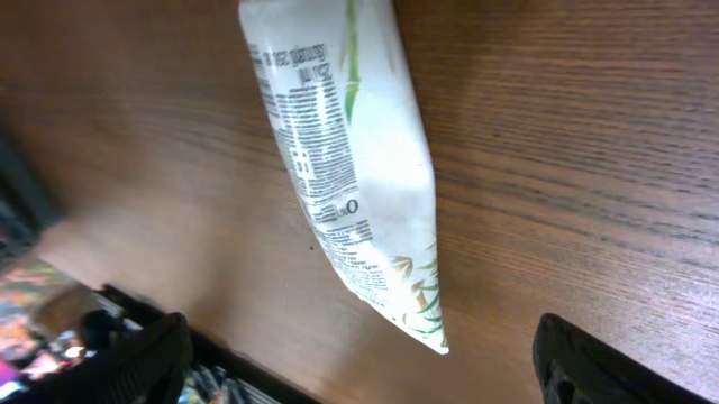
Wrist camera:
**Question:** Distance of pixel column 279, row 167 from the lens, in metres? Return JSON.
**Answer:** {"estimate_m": 0.219}

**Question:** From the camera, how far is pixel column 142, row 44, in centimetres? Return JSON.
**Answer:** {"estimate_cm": 21.9}

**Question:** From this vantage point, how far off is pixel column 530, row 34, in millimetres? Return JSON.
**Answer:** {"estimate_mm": 117}

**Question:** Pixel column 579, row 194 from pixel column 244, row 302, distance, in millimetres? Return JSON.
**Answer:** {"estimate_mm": 313}

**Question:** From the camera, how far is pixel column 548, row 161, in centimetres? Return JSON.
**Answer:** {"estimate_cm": 13.6}

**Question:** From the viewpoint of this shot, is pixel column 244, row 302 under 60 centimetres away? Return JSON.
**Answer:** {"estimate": true}

